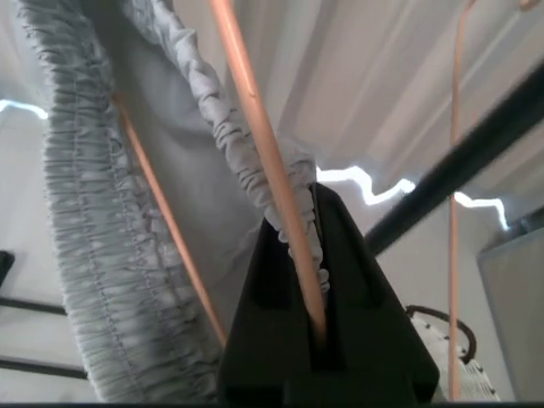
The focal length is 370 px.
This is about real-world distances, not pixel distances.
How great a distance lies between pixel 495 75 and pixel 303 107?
1.668 ft

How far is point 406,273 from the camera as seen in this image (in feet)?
4.216

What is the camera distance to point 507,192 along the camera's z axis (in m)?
1.390

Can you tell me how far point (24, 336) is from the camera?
0.933 metres

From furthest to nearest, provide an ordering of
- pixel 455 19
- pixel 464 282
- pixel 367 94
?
pixel 464 282 → pixel 367 94 → pixel 455 19

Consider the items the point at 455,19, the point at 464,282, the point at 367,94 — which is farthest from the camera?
the point at 464,282

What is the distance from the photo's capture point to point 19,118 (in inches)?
48.31

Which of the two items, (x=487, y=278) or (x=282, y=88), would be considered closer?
(x=282, y=88)

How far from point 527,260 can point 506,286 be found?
11.5 cm

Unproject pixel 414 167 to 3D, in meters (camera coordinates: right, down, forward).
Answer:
(0.503, -0.130, 1.293)

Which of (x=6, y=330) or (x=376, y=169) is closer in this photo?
(x=6, y=330)

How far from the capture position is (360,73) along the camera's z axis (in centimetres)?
99.5

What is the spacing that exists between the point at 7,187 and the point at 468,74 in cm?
135.0

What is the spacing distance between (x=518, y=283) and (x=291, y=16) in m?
1.101

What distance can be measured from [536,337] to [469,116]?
2.307ft

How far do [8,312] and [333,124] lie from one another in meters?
1.068

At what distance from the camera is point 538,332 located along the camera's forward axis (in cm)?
110.3

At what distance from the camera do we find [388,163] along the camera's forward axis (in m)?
1.304

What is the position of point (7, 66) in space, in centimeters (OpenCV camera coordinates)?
(-78.3, -40.7, 107.3)

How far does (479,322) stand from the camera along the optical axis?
1251 millimetres

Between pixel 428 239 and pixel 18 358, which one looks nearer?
pixel 18 358

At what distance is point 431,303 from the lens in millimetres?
1244

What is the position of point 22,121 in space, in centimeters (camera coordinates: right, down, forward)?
(-84.0, -27.6, 122.2)
